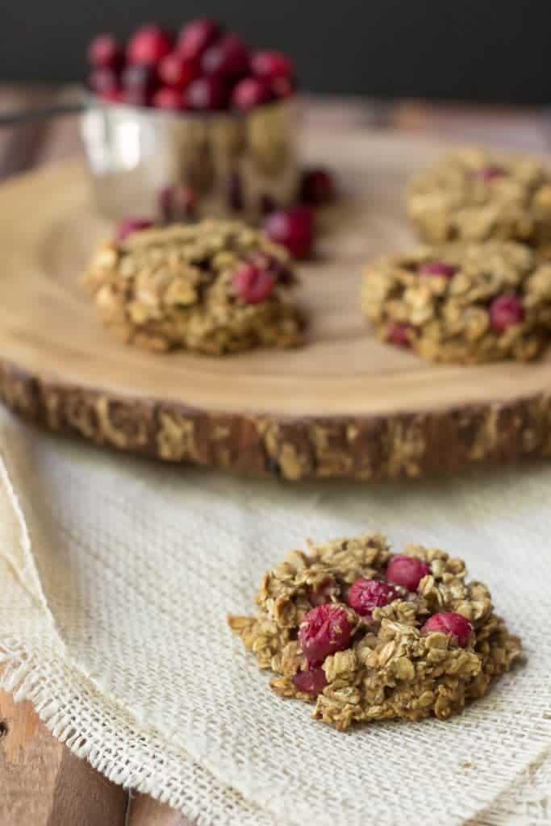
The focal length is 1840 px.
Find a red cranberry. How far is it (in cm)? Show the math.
Location: (324, 632)
Edge pixels: (306, 657), (342, 607)
Apparent size = √((342 − 306)² + (657 − 607)²) = 62 px
Actual size ≈ 1.4 cm
Depth = focal length × actual size / apparent size = 1840 × 1.4 / 62 = 41.5 cm
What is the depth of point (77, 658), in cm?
44.8
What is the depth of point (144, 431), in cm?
51.5
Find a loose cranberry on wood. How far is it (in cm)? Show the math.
Location: (293, 230)
Edge pixels: (272, 212), (311, 249)
Apparent size = √((311 − 272)² + (249 − 212)²) = 54 px
Actual size ≈ 1.8 cm
Depth = focal length × actual size / apparent size = 1840 × 1.8 / 54 = 61.3 cm
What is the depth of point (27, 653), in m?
0.448
